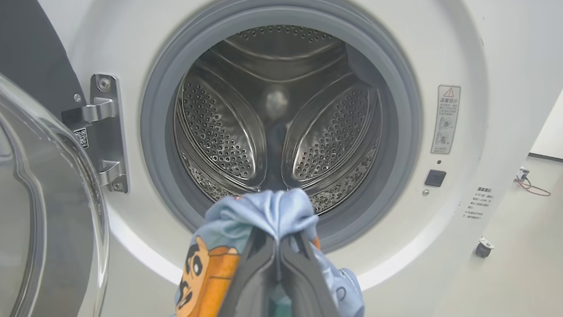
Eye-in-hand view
At what distance from the camera does the surface at column 123, row 45 appear in millimetres?
289
the depth at the surface at column 489, row 18 in millimetres?
276
From where this photo was taken, how far away is the surface at column 362, row 52 in millimetres?
295
How far from the camera would you say the surface at column 112, row 94 is in millimetres?
304
